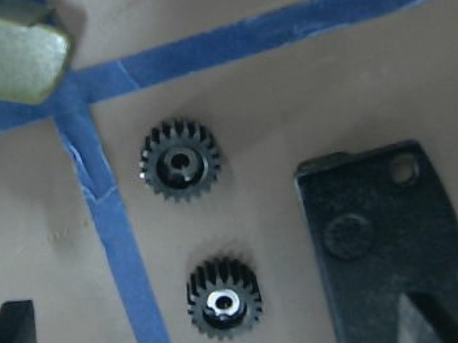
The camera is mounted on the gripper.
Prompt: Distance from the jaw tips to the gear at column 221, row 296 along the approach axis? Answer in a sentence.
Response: Only counting the approach direction, the gear at column 221, row 296 is forward of the fingertip plane by 1.6 centimetres.

